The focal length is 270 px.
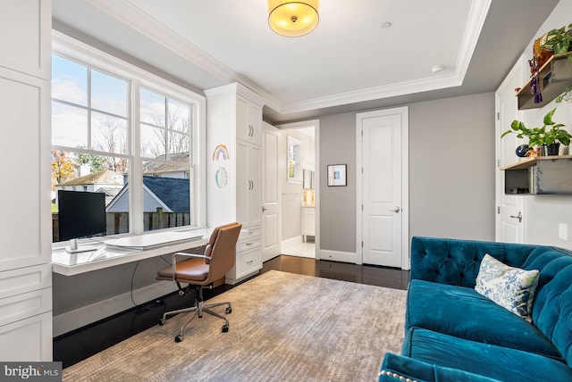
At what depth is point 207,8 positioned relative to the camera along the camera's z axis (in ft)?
7.34

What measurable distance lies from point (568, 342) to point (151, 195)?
338 cm

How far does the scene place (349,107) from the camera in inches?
171

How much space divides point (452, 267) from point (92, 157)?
3294 millimetres

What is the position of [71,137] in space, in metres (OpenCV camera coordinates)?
(-1.89, -0.47, 2.38)

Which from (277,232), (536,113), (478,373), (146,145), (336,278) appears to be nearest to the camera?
(478,373)

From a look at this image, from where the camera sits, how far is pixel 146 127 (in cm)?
302

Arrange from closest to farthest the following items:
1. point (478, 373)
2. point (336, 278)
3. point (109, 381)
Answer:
point (478, 373) → point (109, 381) → point (336, 278)

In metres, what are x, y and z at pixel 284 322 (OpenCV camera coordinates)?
(-0.01, 1.18, 2.42)

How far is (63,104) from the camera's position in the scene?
7.63 ft

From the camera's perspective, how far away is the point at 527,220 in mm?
2488

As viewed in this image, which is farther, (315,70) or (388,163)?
(388,163)

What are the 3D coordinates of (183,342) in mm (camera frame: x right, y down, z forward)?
(-799, 1183, 2104)

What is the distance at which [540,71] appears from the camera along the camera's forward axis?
170 centimetres

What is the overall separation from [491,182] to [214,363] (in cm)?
394

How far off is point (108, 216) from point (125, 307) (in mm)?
921

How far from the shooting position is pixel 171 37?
8.51 feet

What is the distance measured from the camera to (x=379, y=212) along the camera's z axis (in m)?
4.33

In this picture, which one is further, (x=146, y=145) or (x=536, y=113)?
(x=146, y=145)

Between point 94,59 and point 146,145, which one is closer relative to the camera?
point 94,59

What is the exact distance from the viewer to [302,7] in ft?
6.17

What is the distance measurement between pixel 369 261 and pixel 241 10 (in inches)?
151

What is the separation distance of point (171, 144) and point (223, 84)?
1024mm
